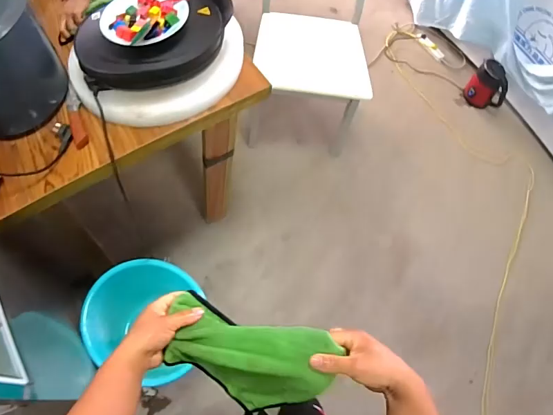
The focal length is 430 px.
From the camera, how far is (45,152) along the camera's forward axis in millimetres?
798

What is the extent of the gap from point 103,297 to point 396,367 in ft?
2.816

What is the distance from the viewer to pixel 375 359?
46.8 cm

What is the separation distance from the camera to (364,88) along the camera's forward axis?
1.308m

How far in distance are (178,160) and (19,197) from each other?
689 millimetres

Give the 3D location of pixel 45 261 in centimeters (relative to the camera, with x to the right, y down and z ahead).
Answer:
(-56.8, 14.2, 93.9)

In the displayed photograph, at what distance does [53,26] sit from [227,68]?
0.531 m

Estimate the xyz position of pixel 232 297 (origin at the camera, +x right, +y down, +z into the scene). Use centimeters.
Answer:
(-15.2, 31.8, 146.9)

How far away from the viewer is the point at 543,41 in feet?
4.911

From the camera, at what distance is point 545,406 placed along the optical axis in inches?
48.06

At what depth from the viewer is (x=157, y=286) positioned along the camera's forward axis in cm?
112.3

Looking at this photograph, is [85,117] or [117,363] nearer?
[117,363]

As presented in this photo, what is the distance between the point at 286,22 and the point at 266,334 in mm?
1264

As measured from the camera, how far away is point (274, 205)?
5.226 feet

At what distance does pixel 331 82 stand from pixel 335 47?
0.672 feet

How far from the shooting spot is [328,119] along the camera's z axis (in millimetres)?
1667

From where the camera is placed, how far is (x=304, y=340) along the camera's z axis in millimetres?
497

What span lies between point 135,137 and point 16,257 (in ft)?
1.302

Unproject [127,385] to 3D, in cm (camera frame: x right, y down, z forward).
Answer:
(-17.1, 21.5, 45.2)
